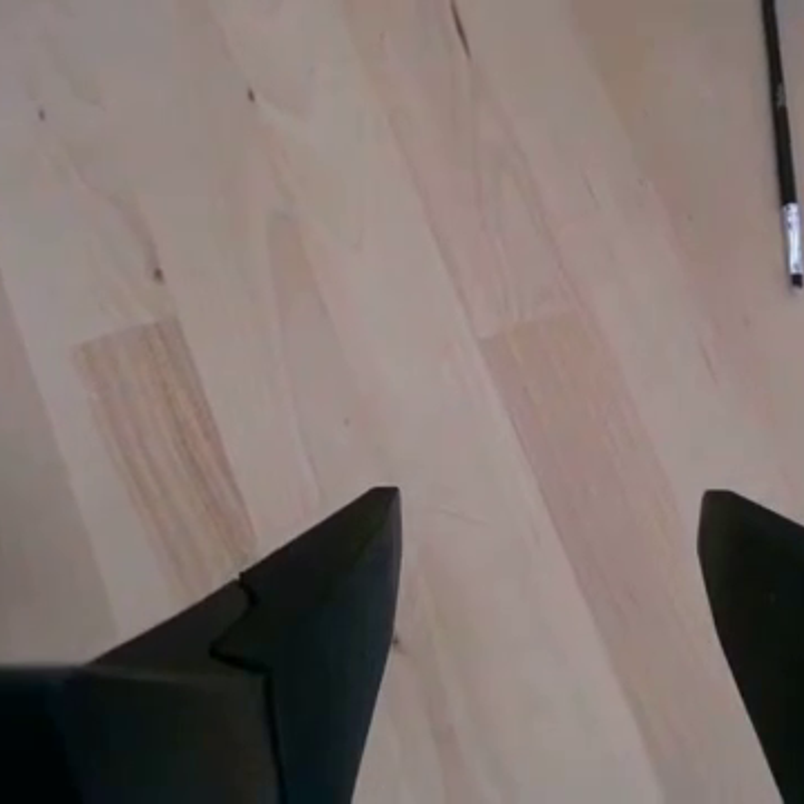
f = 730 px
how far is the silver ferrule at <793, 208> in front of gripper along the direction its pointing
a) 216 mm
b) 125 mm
a
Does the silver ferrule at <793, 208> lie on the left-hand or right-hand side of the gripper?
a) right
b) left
a
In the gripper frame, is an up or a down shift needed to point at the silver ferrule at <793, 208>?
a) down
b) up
b
